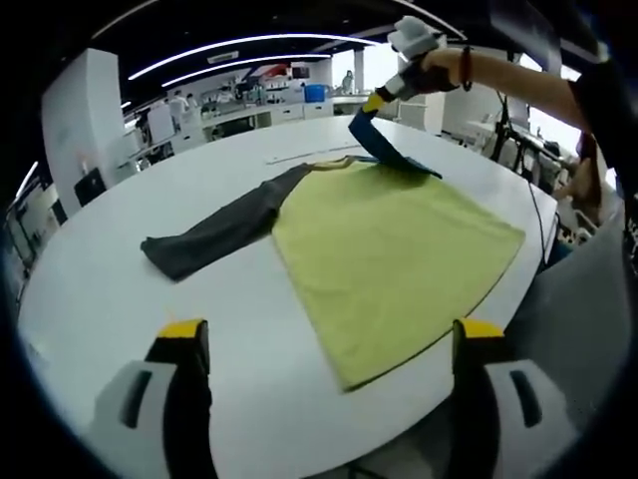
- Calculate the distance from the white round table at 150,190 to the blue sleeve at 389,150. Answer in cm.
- 72.4 centimetres
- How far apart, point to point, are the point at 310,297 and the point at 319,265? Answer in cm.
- 4.5 centimetres
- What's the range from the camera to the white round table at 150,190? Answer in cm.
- 49.9 centimetres
